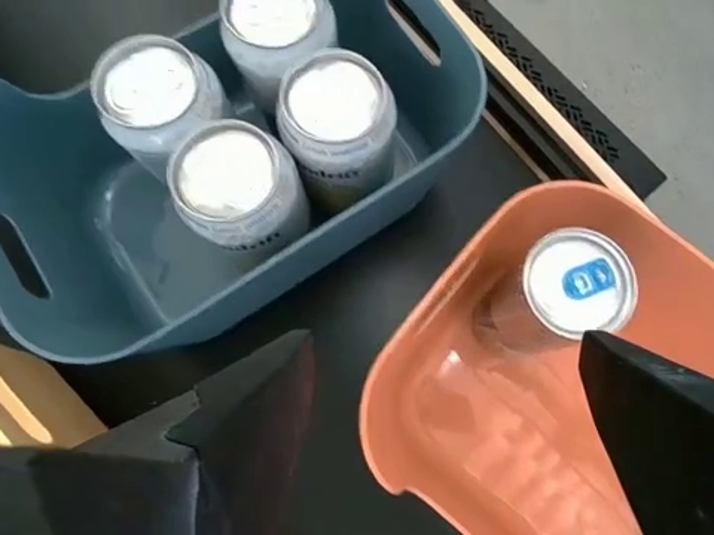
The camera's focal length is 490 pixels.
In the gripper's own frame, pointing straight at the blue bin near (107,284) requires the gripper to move down.
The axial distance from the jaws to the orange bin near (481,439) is 171 millimeters.
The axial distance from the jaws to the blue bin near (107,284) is 210 millimeters.
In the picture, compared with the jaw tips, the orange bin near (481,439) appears lower.
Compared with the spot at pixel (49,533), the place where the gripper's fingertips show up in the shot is higher.
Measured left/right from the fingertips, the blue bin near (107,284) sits 212 millimeters to the left.
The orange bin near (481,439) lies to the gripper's right.
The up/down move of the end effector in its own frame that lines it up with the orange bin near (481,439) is 167 millimeters down.
